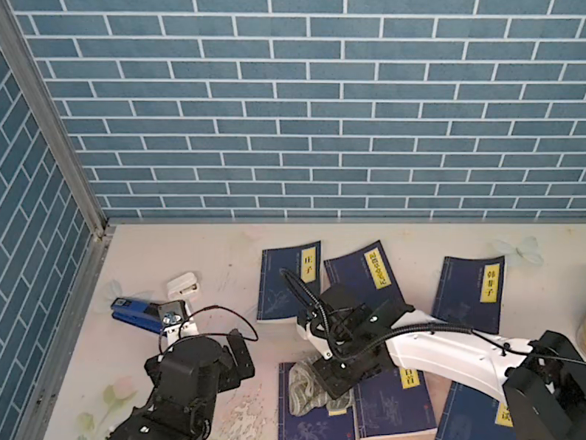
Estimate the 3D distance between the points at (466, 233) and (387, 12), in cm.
52.2
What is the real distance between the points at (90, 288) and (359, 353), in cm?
70.6
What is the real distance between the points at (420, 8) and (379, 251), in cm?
46.1
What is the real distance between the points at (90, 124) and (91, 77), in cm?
10.7
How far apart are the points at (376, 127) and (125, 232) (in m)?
0.609
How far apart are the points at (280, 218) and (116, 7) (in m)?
0.549
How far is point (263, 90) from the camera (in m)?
1.014
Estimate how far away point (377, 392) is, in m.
0.955
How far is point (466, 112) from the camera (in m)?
1.054
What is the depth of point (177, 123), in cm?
106.9
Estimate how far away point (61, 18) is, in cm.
91.3
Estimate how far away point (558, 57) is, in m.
0.976
